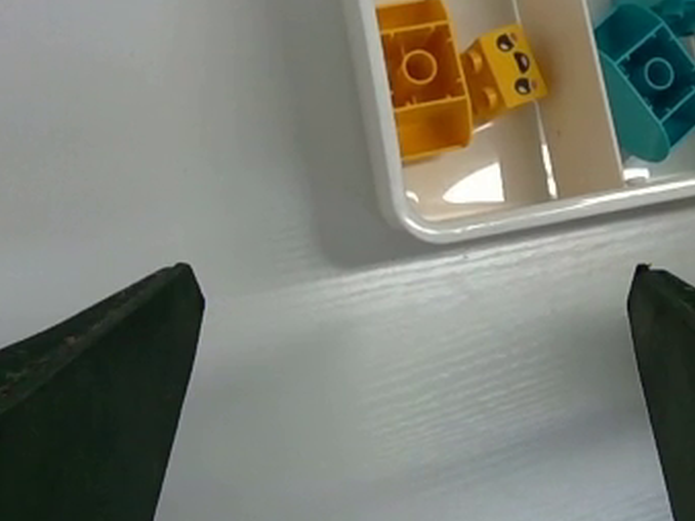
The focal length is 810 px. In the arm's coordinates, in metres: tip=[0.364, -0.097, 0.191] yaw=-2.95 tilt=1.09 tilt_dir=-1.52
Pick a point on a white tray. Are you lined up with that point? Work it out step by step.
White tray: at (400, 206)
Where the gripper would land if it went straight down: (315, 319)
Offset right in the image ≈ 0.017 m
Offset up in the image ≈ 0.031 m
Image right, in the arm's axes = (cos(yaw), sin(yaw)) = (cos(-2.95), sin(-2.95)) = (-0.982, -0.190)
Image up, in the arm's axes = (-sin(yaw), cos(yaw)) = (0.190, -0.982)
Move = offset right × image right + offset up × image up = 0.017 × (-0.982, -0.190) + 0.031 × (0.190, -0.982) = (-0.011, -0.034) m
Target = tip + move = (0.364, -0.097) + (-0.011, -0.034) = (0.353, -0.131) m
Length of the move = √((-0.011)² + (-0.034)²) = 0.036 m
Lined up (within 0.02 m)? 0.036 ≥ 0.02, so no
